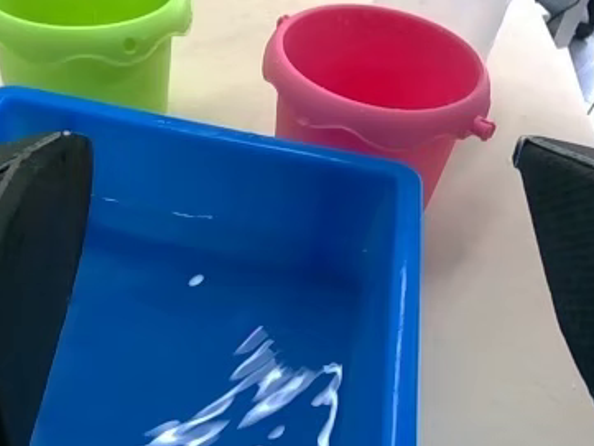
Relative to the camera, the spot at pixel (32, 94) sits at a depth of 29.0 cm.
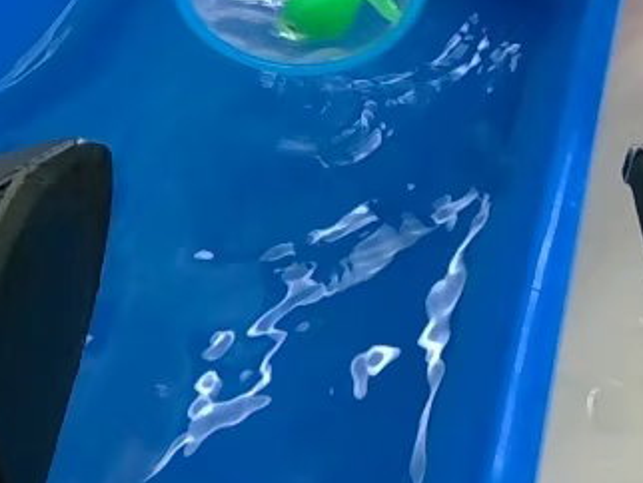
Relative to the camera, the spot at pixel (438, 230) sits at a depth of 25.5 cm.
